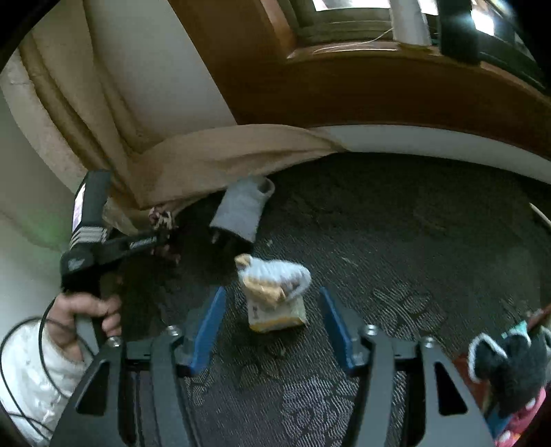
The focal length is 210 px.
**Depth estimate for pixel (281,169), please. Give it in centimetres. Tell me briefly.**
In this image, the depth of pixel (281,169) is roughly 31.1 cm.

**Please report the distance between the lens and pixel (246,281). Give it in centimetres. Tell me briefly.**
The z-distance from the camera to pixel (246,281) is 14.1 cm.

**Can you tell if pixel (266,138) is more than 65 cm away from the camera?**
No.

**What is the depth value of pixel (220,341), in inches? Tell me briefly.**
The z-distance from the camera to pixel (220,341) is 8.3 in.

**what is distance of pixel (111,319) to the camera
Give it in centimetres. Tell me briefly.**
Measured from the camera, pixel (111,319) is 16.3 cm away.

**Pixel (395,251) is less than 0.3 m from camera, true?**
Yes.

